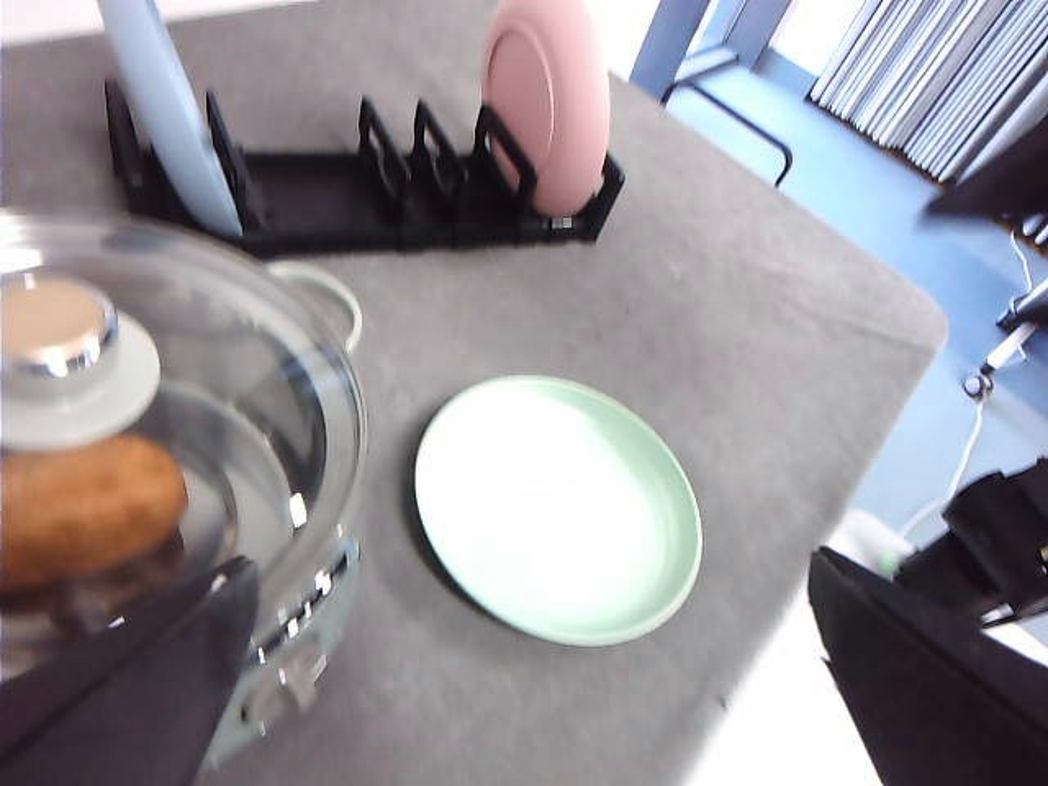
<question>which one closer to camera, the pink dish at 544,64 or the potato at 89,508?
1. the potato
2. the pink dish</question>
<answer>1</answer>
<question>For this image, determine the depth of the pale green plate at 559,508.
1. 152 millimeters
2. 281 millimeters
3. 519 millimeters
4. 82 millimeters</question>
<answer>3</answer>
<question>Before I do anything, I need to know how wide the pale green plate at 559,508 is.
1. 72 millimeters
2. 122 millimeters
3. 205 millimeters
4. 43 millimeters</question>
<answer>3</answer>
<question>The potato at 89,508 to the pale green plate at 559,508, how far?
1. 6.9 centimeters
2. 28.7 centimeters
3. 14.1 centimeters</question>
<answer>2</answer>
